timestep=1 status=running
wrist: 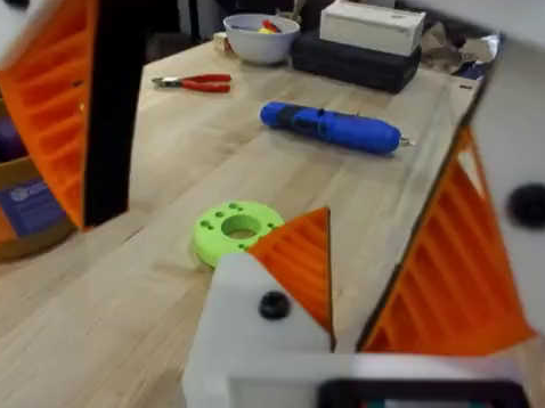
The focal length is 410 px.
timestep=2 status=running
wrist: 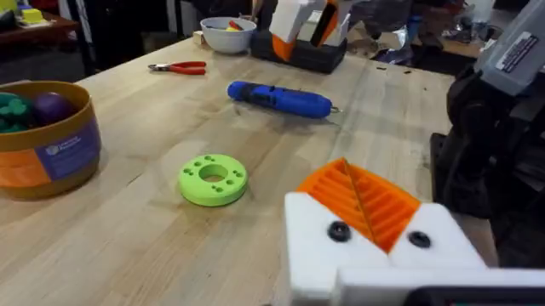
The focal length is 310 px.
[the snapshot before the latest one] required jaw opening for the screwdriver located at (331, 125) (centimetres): 4.4
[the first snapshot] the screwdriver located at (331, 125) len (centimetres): 20.7
